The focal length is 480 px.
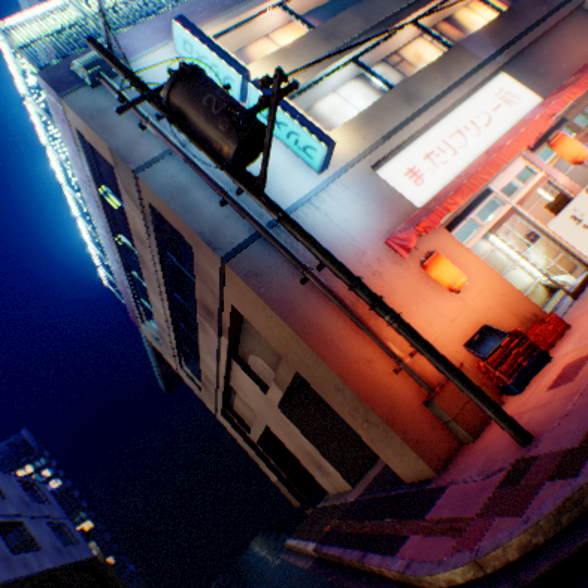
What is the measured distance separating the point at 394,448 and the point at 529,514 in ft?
14.3

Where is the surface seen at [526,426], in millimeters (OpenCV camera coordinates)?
(3343, 1904, 7246)

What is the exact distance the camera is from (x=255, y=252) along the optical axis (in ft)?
33.2

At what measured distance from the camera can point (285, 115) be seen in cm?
1076

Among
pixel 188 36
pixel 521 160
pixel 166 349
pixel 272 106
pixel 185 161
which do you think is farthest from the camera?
pixel 166 349

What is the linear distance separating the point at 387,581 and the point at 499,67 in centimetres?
1357

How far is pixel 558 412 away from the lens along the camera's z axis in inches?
263

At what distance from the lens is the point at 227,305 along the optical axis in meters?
11.6

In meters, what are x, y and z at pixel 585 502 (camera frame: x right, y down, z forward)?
(2.76, 1.97, 4.81)

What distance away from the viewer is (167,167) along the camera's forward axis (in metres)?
10.7

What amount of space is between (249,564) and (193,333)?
10.5 m

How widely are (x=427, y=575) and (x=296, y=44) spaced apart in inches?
501

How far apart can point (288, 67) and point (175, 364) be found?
15.9m

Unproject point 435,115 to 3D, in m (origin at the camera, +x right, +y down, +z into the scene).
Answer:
(3.67, -4.72, 12.74)

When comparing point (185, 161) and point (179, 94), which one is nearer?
point (179, 94)

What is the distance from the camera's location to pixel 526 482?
18.9 feet

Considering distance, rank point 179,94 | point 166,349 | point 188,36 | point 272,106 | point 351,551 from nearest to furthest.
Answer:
1. point 272,106
2. point 179,94
3. point 351,551
4. point 188,36
5. point 166,349

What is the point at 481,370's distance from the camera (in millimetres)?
9440

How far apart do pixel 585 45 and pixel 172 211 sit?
1428 cm

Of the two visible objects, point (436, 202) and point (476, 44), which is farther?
point (476, 44)

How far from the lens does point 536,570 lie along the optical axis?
4.69 m

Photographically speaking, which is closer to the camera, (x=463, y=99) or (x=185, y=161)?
(x=185, y=161)

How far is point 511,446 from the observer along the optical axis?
706cm
